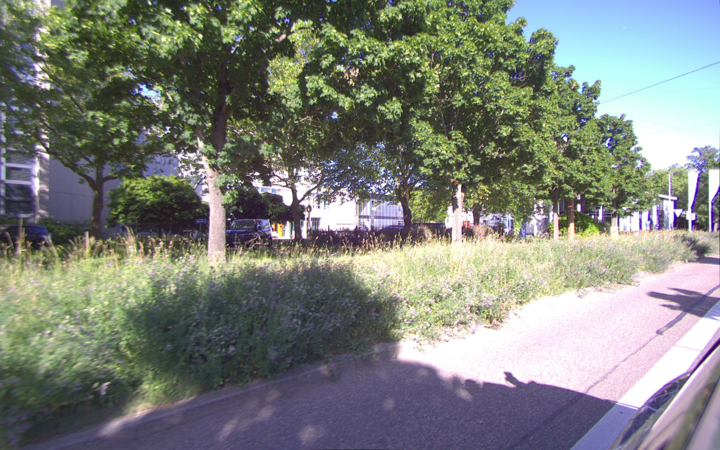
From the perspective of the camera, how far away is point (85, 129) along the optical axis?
31.5 ft

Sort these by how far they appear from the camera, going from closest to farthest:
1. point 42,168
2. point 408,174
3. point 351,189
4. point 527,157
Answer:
point 527,157, point 42,168, point 408,174, point 351,189

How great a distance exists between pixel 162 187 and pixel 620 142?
1549 inches

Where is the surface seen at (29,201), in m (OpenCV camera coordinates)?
(-22.92, -1.33, 26.20)

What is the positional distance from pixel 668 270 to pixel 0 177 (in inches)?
1431

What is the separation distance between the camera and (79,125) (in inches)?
385

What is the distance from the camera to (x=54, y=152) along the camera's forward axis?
1510 cm

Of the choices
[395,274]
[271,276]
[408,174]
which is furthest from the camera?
[408,174]

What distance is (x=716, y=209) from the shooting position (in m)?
57.8

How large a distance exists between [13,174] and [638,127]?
4904 cm

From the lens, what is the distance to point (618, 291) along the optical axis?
8.09 meters

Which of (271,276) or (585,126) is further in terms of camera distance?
(585,126)

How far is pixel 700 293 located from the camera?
26.1 ft

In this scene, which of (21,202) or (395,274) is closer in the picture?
(395,274)

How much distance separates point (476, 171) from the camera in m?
17.9

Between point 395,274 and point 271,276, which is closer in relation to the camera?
point 271,276

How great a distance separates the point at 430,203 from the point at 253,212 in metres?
18.2

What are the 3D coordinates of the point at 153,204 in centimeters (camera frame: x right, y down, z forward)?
(-1517, -117, 2808)

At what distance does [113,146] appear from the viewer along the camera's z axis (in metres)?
11.1

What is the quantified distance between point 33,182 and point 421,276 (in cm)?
3093

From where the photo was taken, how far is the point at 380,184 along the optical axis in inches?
1480

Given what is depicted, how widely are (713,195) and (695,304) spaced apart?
75113 millimetres

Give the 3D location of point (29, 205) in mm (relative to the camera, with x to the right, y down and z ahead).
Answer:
(-22882, -1007, 26153)
